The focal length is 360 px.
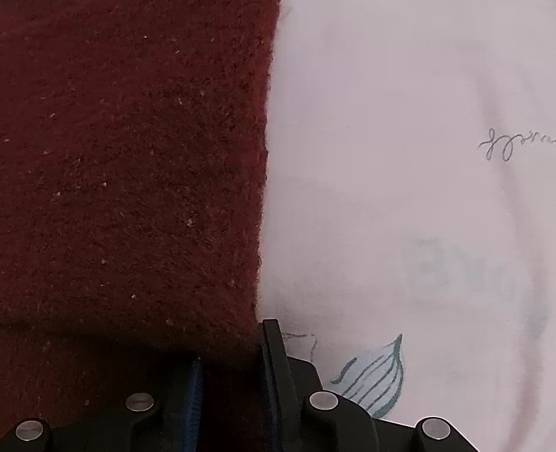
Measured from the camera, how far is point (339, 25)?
0.513ft

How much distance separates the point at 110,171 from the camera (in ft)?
0.365

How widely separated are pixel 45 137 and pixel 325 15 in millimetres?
139

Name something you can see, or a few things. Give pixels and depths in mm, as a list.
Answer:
- pale floral-printed cotton bedspread (449, 68): 154 mm

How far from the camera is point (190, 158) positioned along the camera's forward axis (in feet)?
0.373

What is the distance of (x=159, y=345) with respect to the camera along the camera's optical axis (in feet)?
0.323

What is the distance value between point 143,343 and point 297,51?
0.133 m

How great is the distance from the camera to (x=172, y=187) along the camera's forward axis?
111 mm

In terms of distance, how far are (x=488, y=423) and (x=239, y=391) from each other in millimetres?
99

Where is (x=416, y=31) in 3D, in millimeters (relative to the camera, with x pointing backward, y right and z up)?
(-160, 74, 99)

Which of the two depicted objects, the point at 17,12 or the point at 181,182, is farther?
the point at 17,12

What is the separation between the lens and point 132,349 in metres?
0.104

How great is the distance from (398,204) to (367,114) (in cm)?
3.9

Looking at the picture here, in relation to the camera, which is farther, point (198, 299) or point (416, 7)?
point (416, 7)

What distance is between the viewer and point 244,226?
111mm

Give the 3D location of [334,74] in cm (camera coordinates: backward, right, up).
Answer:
(-14.7, 2.6, 6.5)

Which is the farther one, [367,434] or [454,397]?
[454,397]

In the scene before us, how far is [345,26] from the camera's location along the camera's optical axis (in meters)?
0.157
